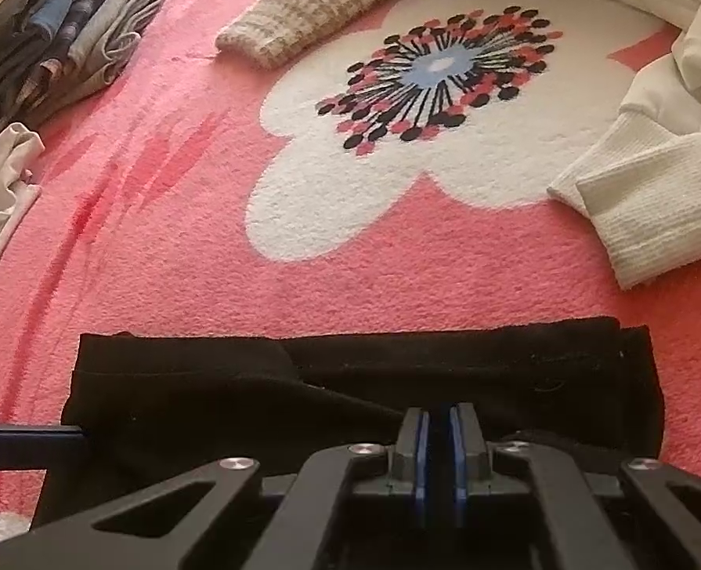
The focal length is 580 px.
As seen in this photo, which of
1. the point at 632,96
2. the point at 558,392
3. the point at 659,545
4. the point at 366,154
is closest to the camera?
the point at 659,545

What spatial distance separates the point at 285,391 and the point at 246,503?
0.088m

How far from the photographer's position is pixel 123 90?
0.492 m

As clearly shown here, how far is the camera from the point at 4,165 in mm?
418

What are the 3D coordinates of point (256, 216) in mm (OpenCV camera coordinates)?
(-46, -33, 279)

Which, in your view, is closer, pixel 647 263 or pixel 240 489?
pixel 240 489

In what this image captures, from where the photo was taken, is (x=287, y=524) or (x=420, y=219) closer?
(x=287, y=524)

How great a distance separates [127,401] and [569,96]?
0.738ft

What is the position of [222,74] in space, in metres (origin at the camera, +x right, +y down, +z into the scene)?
(-0.101, -0.158, 0.416)

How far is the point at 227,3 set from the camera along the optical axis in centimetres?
52.4

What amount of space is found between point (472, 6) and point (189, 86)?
22.5cm

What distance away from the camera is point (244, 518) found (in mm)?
80

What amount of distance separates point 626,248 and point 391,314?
0.275 feet

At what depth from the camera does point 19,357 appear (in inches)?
11.60

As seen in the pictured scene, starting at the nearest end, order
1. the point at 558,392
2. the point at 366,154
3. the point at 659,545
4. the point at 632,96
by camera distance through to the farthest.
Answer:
the point at 659,545
the point at 558,392
the point at 632,96
the point at 366,154

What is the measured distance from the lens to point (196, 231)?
0.294 m

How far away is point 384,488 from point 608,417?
3.22 inches

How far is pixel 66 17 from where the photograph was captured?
19.63 inches

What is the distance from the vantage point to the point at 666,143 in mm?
169

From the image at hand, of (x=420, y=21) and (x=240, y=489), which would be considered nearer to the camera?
(x=240, y=489)

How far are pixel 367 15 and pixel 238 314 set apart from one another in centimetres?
24.6

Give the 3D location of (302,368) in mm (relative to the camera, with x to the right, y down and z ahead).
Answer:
(-15, 26, 184)

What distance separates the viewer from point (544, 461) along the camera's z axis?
0.281 feet
